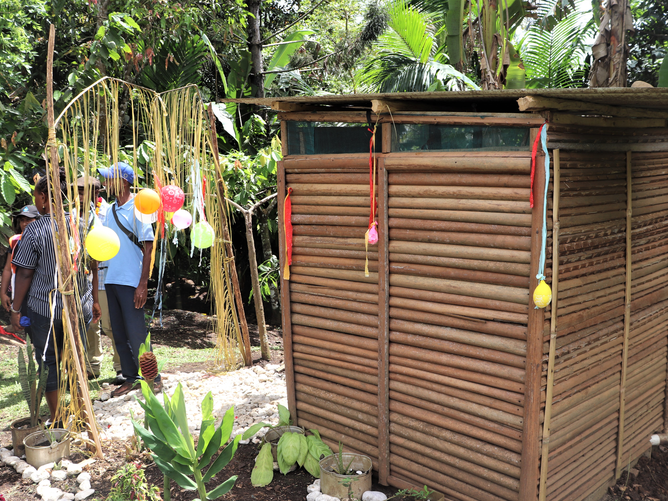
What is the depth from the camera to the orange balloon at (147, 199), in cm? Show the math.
Edges: (134, 201), (160, 201)
Physical size parallel to the image plane ≈ 18.7 cm
Size in pixels = 160 - 134 = 26 px
Focal length ≈ 550 px
Depth = focal length · physical size / size in pixels = 550 · 18.7 / 26 = 395.6 cm
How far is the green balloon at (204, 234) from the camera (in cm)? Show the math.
Edges: (202, 220), (202, 248)
Physical size parallel to the image plane ≈ 21.1 cm
Size in pixels = 248 - 220 = 28 px
Depth = focal length · physical size / size in pixels = 550 · 21.1 / 28 = 414.5 cm
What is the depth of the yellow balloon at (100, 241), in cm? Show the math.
Edges: (101, 225), (101, 261)
Physical size parallel to the image plane ≈ 23.2 cm
Size in pixels = 261 - 225 = 36 px
Depth = focal length · physical size / size in pixels = 550 · 23.2 / 36 = 354.4 cm
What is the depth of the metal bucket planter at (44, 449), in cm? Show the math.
Edges: (24, 449), (69, 449)
Physical size parallel to the image plane ≈ 31.8 cm
Size in pixels = 69 - 24 = 45 px
Depth = focal length · physical size / size in pixels = 550 · 31.8 / 45 = 388.7 cm
